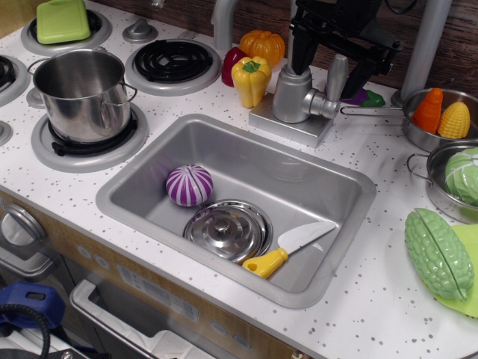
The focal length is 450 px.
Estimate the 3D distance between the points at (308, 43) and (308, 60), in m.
0.032
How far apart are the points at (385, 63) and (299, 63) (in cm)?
8.3
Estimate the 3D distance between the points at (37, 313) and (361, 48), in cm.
34.1
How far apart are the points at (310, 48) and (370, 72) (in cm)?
6.9
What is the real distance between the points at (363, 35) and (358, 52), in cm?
1.8
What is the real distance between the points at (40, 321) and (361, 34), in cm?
33.7
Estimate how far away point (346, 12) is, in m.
0.390
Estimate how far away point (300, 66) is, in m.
0.453
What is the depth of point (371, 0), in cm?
37.8
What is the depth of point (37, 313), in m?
0.293
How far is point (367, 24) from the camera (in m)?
0.411
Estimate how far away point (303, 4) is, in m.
0.416
